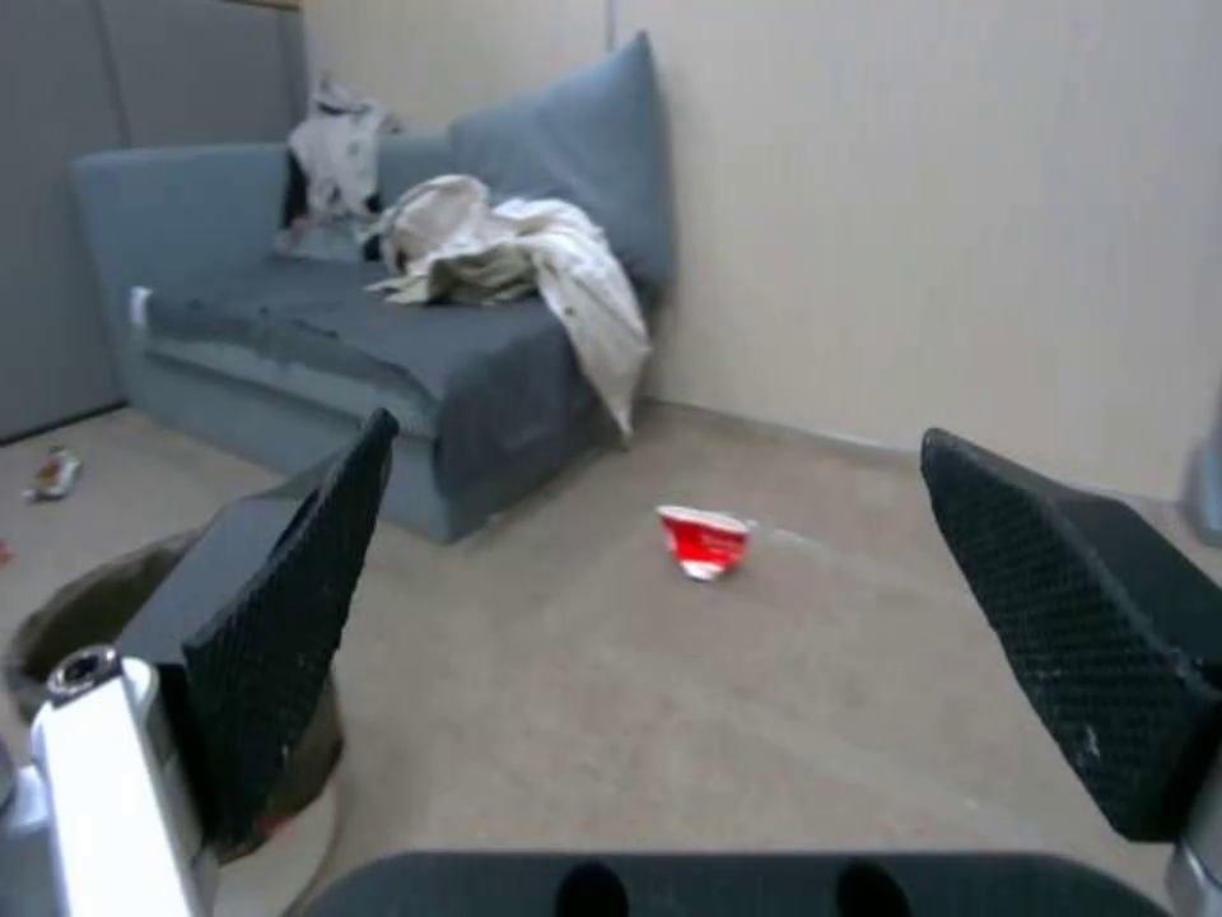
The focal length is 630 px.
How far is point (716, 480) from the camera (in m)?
1.364
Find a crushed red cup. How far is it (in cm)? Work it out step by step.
Location: (703, 541)
Opposite edges: (666, 539), (744, 552)
Span in pixels = √((744 − 666)² + (552 − 539)²) = 79 px
Actual span ≈ 13.6 cm
Distance from the camera = focal length × actual span ÷ span in pixels = 630 × 13.6 ÷ 79 = 108.5 cm
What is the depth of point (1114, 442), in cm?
123.1
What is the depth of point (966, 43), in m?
1.198
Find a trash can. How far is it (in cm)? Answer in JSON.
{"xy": [77, 611], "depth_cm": 60.6}
